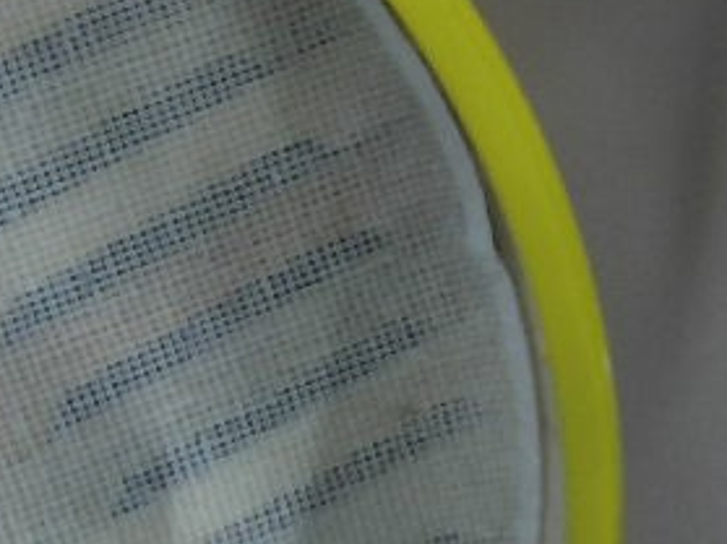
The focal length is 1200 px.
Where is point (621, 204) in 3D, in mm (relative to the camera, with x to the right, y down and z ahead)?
(40, -11, 187)

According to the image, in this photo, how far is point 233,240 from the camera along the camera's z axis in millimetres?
172

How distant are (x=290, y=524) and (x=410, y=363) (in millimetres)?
29

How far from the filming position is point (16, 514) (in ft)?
0.584

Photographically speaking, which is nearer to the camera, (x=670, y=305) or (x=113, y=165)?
(x=113, y=165)

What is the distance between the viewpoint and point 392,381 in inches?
6.88

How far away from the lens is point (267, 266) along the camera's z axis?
6.78 inches

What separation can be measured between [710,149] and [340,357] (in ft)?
0.218

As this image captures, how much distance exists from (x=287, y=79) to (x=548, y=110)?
43 millimetres

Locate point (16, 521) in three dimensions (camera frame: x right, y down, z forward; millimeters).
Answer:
(-49, 35, 178)

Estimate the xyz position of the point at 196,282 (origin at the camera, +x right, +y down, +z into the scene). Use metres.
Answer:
(-0.023, 0.001, 0.173)

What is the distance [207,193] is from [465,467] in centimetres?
5.4

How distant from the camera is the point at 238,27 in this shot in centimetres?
16.5

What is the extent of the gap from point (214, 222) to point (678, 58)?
2.96 inches

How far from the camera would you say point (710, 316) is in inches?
7.50

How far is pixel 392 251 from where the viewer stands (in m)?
0.171

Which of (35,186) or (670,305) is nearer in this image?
(35,186)

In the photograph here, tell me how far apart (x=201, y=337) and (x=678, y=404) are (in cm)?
7.7

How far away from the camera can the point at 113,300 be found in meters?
0.173

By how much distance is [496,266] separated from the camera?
0.171 metres
